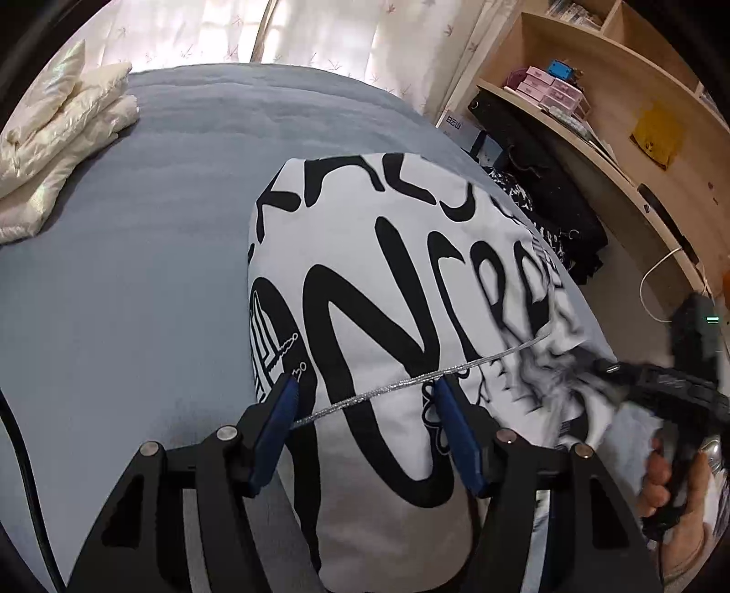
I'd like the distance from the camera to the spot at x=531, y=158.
31.6 inches.
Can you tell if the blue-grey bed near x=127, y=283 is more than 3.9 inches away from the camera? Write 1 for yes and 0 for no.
1
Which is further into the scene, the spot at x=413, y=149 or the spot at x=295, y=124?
The spot at x=413, y=149.
